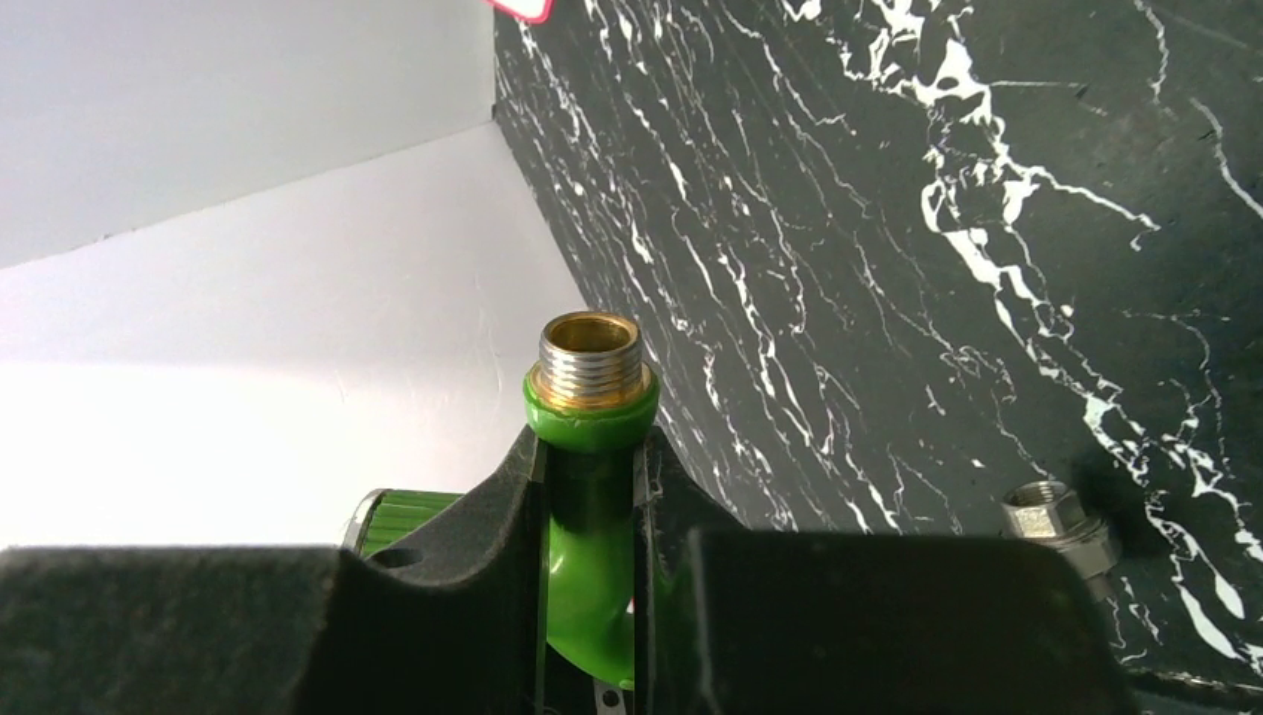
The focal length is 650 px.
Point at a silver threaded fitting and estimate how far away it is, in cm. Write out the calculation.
Pixel: (590, 373)
Edges: (539, 360), (642, 360)
Apparent size = 642 − 539 = 103 px
Physical size ≈ 2.1 cm
Distance from the camera = focal length × physical size / apparent size = 650 × 2.1 / 103 = 13.3 cm
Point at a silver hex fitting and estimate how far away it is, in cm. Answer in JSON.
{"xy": [1046, 517], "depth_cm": 24.0}
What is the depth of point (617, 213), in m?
0.606
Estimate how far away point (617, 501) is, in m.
0.139
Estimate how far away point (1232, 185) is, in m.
0.174
